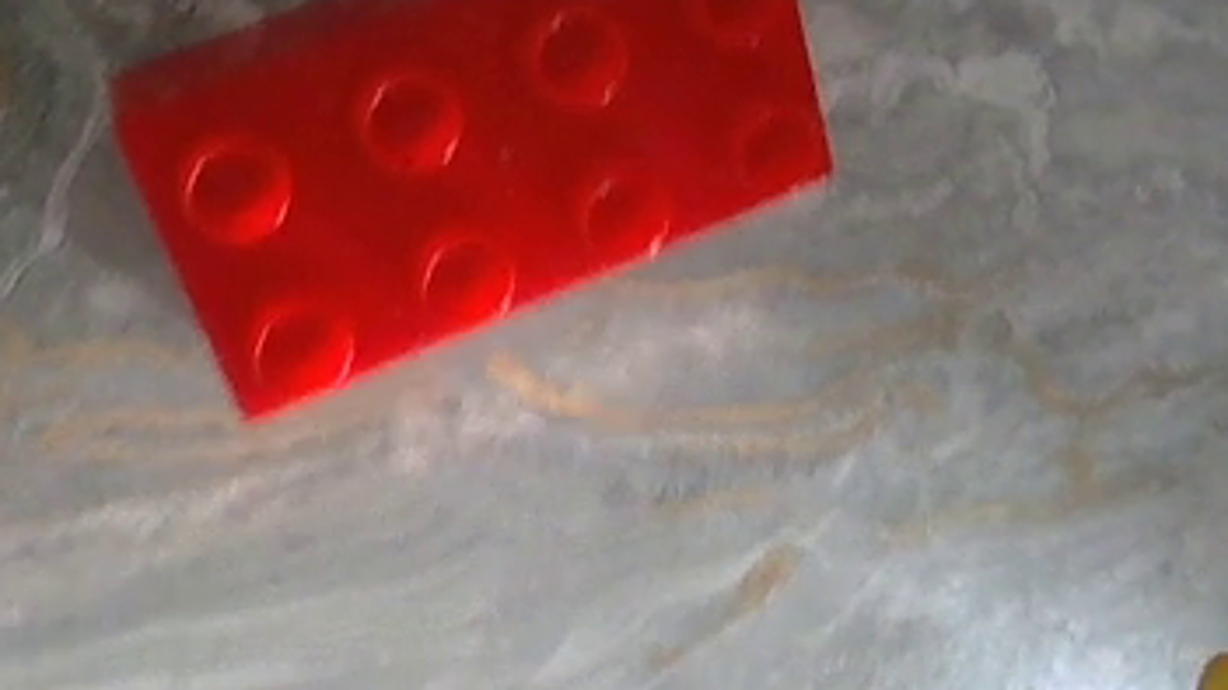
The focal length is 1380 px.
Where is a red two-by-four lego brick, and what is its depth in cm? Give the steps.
Position in the image: (477, 131)
Edge pixels: (168, 251), (798, 19)
Size in the image = √((798 − 168)² + (251 − 19)²) = 671 px
Actual size ≈ 6.2 cm
Depth = focal length × actual size / size in the image = 1380 × 6.2 / 671 = 12.8 cm
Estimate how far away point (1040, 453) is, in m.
0.185
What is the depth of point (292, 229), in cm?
12.1
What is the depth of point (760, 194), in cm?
13.4
